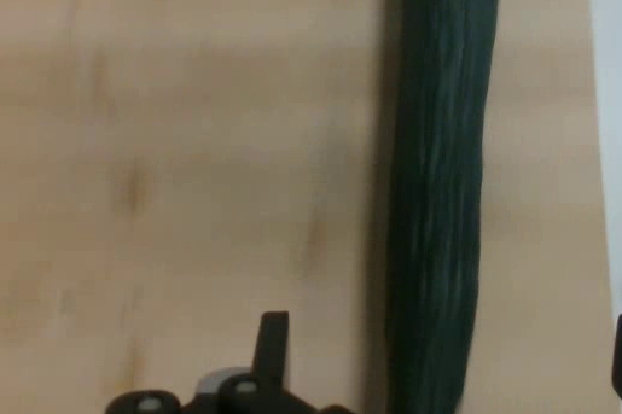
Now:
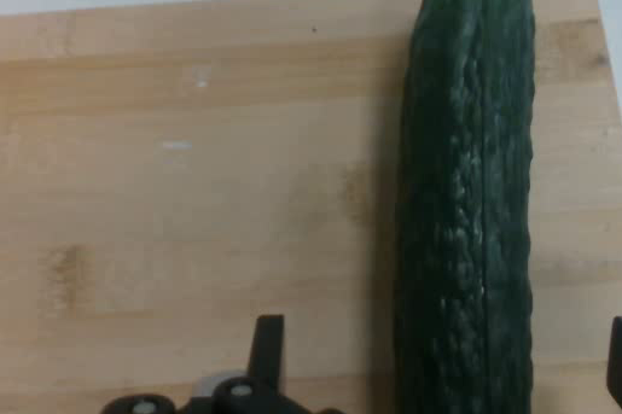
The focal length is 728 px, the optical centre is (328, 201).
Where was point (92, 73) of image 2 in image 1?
out of view
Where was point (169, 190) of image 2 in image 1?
out of view
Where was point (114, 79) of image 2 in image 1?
out of view
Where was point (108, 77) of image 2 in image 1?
out of view
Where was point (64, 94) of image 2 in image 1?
out of view
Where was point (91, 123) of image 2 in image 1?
out of view
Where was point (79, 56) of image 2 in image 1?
out of view
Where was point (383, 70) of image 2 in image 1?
out of view
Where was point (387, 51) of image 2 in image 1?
out of view
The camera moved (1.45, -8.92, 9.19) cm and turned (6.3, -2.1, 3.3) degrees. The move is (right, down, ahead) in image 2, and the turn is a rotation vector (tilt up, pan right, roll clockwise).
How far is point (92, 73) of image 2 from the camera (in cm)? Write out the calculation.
In image 1: out of view, so can't triangulate
Estimated depth ≈ 25.7 cm
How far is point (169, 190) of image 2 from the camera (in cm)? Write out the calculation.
In image 1: out of view, so can't triangulate
Estimated depth ≈ 24.2 cm
